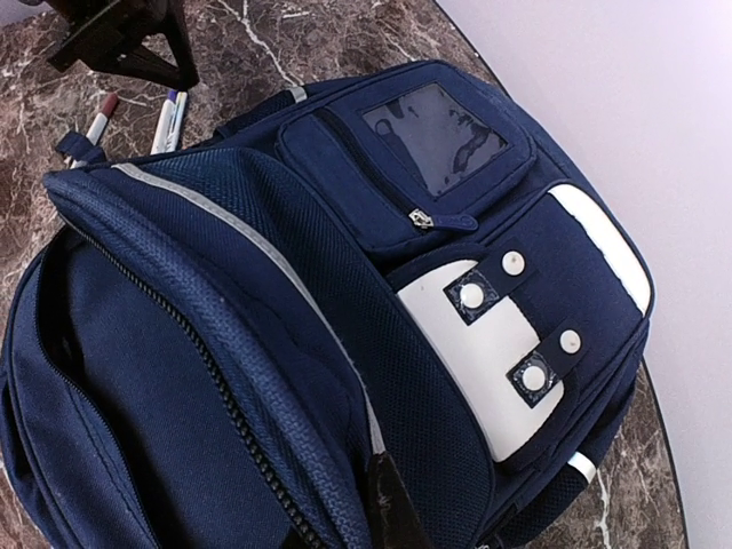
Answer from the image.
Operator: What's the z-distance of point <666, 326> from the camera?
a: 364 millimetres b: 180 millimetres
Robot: a
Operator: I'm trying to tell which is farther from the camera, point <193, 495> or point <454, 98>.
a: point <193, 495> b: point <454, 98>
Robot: b
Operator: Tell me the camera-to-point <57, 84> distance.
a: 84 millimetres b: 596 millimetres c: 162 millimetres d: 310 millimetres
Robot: d
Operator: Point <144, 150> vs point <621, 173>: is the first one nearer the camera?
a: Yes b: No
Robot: a
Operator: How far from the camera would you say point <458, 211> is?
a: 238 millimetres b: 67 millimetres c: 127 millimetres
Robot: a
